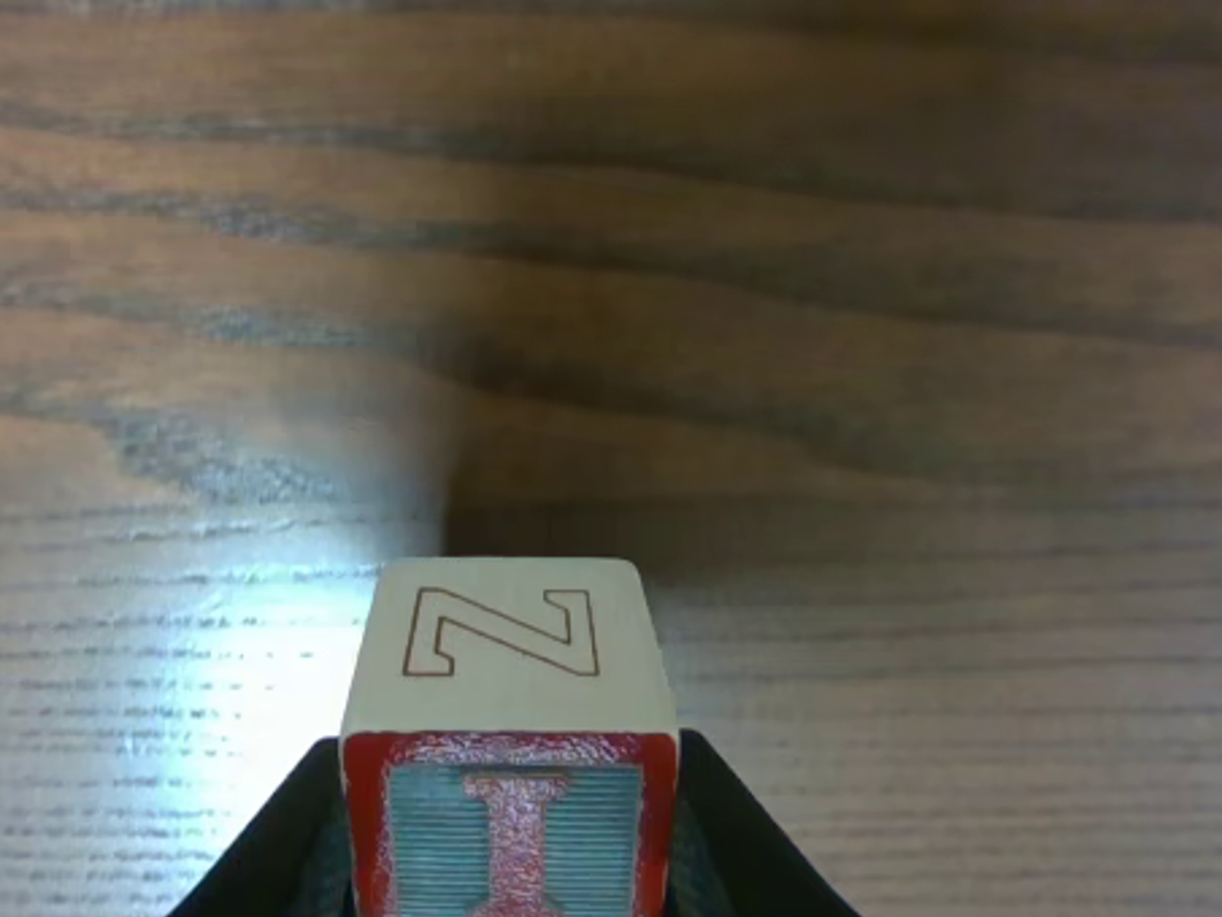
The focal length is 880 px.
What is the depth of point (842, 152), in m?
0.11
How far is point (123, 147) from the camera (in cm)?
11.1
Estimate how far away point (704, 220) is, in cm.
10.9
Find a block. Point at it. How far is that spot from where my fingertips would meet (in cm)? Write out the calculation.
Where the fingertips would meet: pixel (492, 805), depth: about 9.5 cm
Block: pixel (512, 715), depth: about 7.6 cm
Forward = object depth - fingertip depth = 7.6 - 9.5 = -1.9 cm
Right of the fingertips: about 0.2 cm
Down from the fingertips: about -1.5 cm
Distance = sqrt(forward^2 + right^2 + down^2) = sqrt((-1.9)^2 + 0.2^2 + (-1.5)^2) = 2.4 cm
